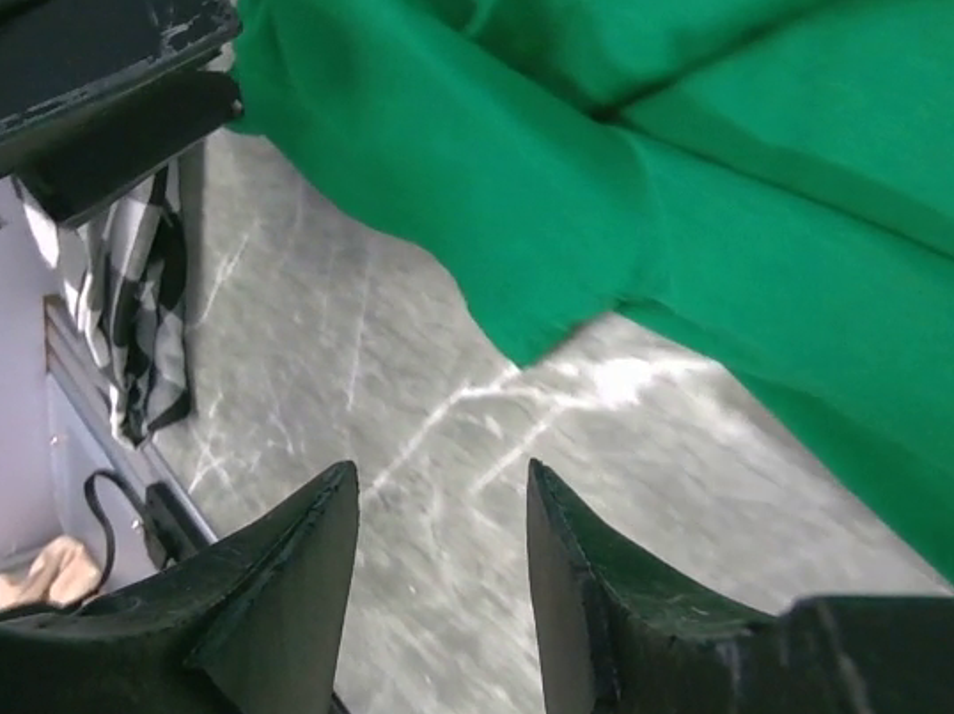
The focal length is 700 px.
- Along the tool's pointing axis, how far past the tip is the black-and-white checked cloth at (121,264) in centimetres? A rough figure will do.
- 18cm.
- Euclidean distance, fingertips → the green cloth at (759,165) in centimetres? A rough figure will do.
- 10cm.
